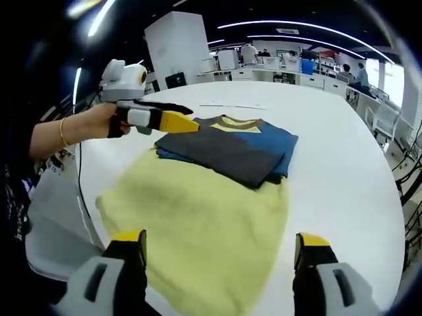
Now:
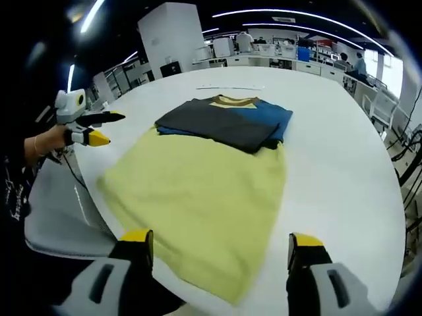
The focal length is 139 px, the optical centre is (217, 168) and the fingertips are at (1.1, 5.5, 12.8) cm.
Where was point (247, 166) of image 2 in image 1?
[248, 204]
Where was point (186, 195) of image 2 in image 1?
[185, 232]
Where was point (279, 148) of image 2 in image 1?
[282, 183]
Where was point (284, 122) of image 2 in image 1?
[289, 150]
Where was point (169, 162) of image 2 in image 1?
[168, 192]
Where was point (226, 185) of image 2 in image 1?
[225, 225]
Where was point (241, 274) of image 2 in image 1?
[236, 311]
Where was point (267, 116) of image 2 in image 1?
[271, 142]
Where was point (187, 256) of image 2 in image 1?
[184, 292]
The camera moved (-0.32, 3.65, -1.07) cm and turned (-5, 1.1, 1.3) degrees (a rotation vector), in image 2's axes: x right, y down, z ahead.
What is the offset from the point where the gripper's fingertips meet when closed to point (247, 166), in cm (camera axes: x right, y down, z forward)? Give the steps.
Match in image 1: (248, 204)
Lens distortion: small
Corrected for the turn = (248, 204) rotated by (5, -1.1, -1.3) degrees = (245, 191)
Parallax in y = 191 - 166 = 25 px
Pixels from centre = 191 - 168 = 23 px
Depth = (focal length * move down - pixels from centre * move ahead) / parallax = (139 * 3.65 - 23 * (-1.07)) / 25 = (507.35 - (-24.61)) / 25 = 531.96 / 25 = 21.3 cm
Right of the camera = (x - centre x) * depth / focal length = (247 - 217) * 21.3 / 139 = 4.6 cm
Down from the camera = (y - centre y) * depth / focal length = (166 - 168) * 21.3 / 139 = -0.3 cm
From the fingertips = (right, down, depth) - fingertips = (4.6, -0.3, 21.3) - (1.1, 5.5, 12.8) = (3.5, -5.8, 8.5) cm
Would the fingertips close on that exact spot? no
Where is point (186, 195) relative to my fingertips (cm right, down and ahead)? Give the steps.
Match in image 1: (185, 232)
Lens distortion: too large to triangulate
Depth by eye ~ 19.3 cm
Right of the camera ~ -4.4 cm
Down from the camera ~ 4.0 cm
From the fingertips = (right, down, depth) - fingertips = (-4.4, 4.0, 19.3) - (1.1, 5.5, 12.8) = (-5.5, -1.5, 6.5) cm
Would the fingertips close on that exact spot? no
